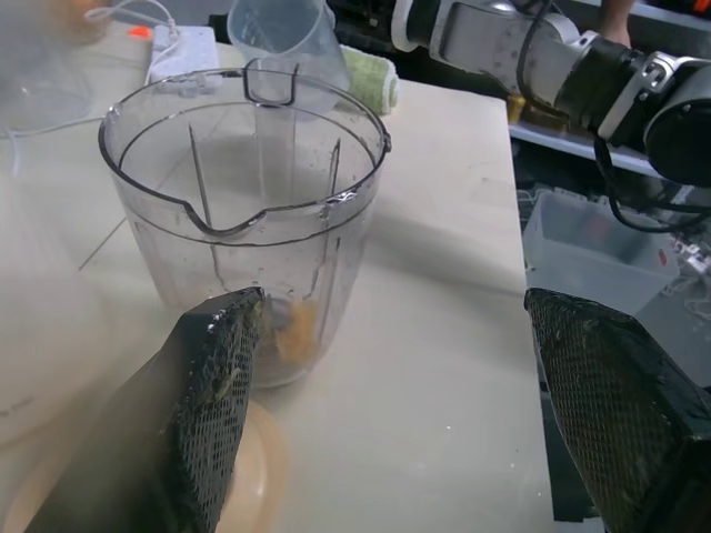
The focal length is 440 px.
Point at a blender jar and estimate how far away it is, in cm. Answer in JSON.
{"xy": [248, 188], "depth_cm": 28.9}
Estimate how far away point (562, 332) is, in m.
0.083
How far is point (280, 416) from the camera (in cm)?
28.8
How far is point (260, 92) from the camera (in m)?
0.253
